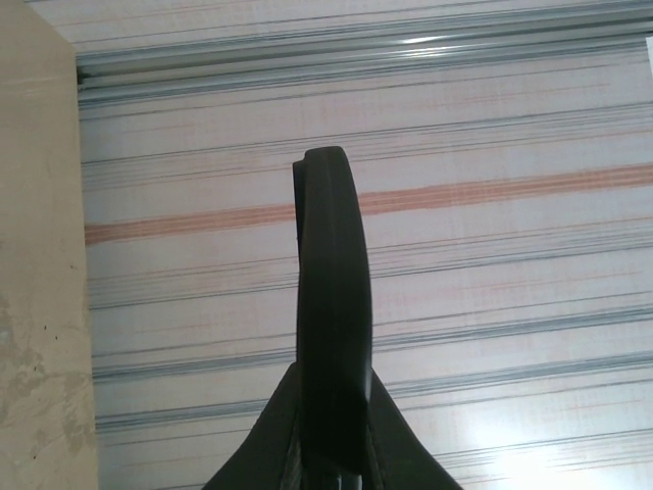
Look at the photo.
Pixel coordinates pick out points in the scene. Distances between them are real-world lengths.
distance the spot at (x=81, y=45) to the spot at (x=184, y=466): 65.9 cm.
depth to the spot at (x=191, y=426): 61.6 cm.
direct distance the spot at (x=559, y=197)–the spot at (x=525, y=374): 29.4 cm.
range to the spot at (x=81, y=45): 59.1 cm.
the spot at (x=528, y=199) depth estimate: 65.4 cm.
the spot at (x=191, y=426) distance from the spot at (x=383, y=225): 43.8 cm.
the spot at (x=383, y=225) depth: 64.8 cm.
